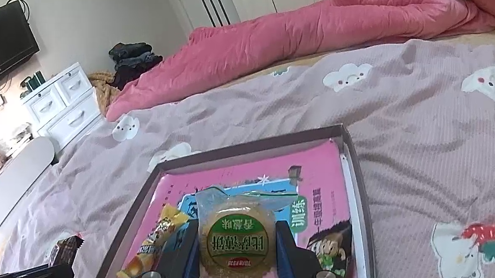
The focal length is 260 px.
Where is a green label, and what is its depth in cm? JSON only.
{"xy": [236, 238], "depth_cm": 10.3}
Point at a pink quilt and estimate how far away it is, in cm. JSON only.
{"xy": [392, 0], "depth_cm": 62.2}
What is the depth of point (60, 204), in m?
0.480
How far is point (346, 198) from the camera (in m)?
0.259
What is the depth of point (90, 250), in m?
0.346
